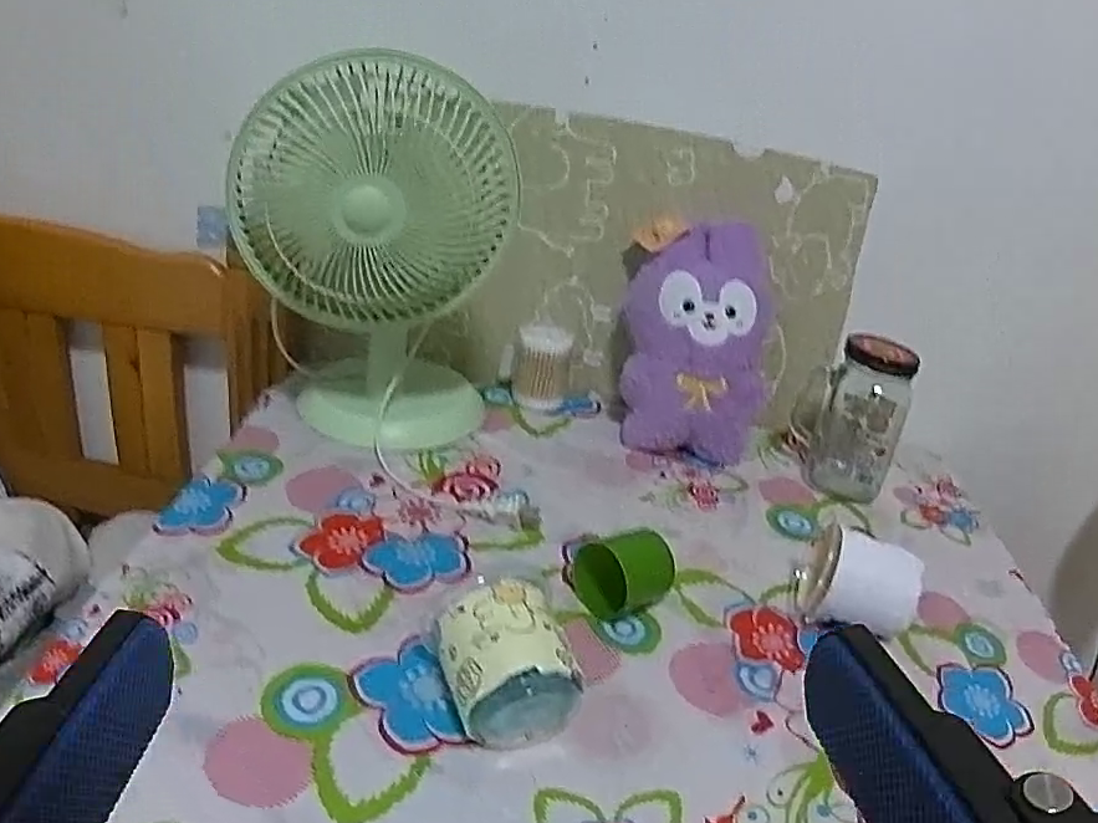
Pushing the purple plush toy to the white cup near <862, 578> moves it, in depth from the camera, closer
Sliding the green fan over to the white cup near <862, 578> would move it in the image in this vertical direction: down.
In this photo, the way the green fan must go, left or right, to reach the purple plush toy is right.
